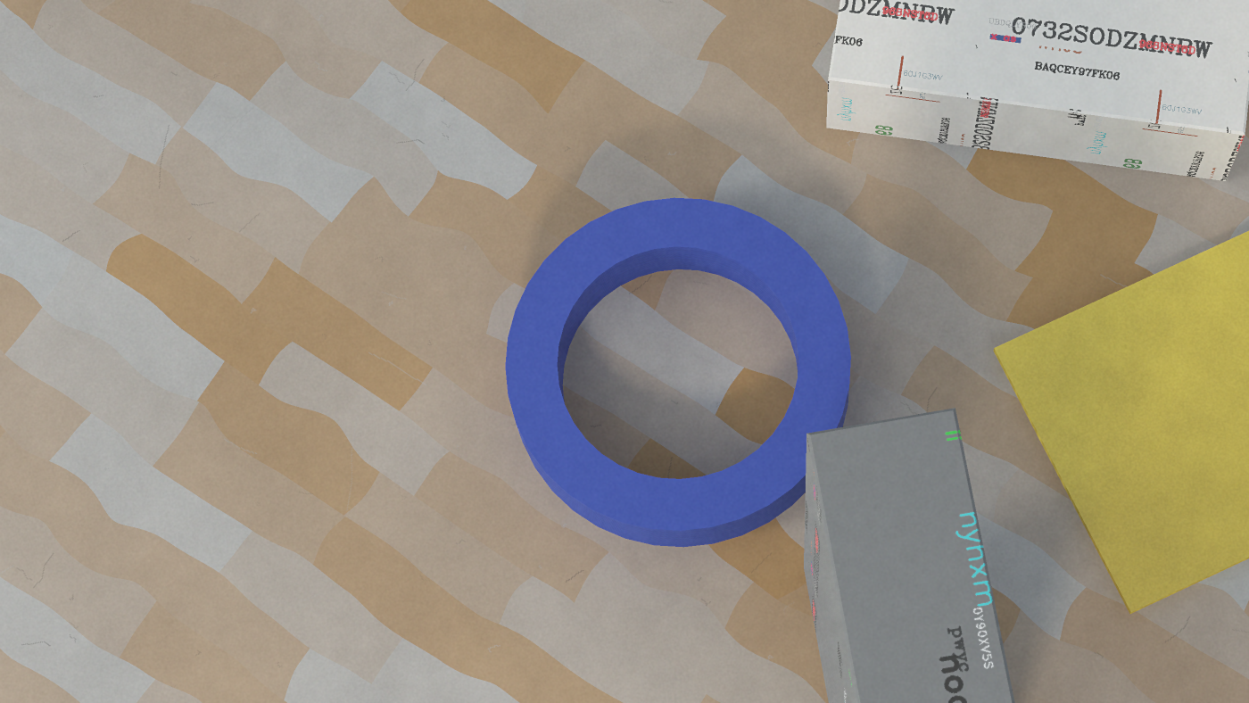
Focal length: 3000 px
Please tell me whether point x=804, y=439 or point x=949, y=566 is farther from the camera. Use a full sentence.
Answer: Of the two, point x=804, y=439 and point x=949, y=566, the farther is point x=804, y=439.
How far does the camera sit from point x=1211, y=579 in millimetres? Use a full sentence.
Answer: The distance from the camera to point x=1211, y=579 is 941 mm.
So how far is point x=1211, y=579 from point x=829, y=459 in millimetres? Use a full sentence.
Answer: Measured in 3D, the distance from point x=1211, y=579 to point x=829, y=459 is 211 mm.
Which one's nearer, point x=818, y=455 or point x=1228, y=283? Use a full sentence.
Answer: Between point x=1228, y=283 and point x=818, y=455, the nearer to the camera turns out to be point x=818, y=455.
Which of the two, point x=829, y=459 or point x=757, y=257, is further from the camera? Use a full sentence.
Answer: Of the two, point x=829, y=459 and point x=757, y=257, the farther is point x=757, y=257.
